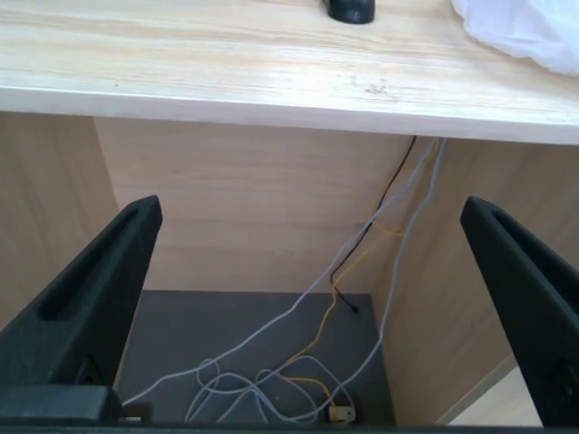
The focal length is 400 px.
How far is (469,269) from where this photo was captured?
2.430 ft

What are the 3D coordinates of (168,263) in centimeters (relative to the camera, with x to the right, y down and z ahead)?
(-34.3, 13.2, 112.1)

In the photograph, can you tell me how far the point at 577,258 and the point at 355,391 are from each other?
2.317 feet

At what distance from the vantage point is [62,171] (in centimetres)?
67.6

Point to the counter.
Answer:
[262,72]

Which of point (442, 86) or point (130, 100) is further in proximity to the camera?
point (442, 86)

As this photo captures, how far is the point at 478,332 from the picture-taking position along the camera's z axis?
710mm

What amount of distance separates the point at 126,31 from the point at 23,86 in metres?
0.109

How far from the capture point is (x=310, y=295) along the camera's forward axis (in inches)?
47.56

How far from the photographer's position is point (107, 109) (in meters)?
0.309

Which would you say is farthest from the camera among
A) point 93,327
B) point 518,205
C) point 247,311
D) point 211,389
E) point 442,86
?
point 247,311

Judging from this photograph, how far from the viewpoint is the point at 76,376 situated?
77 mm

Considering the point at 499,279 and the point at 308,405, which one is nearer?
the point at 499,279

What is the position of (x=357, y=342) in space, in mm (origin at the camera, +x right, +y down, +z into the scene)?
(191, 360, 1138)

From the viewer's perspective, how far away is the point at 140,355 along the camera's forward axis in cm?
105.7

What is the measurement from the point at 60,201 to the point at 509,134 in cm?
66.3

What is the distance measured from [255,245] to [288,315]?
0.803 feet

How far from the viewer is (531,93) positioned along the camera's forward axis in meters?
0.355
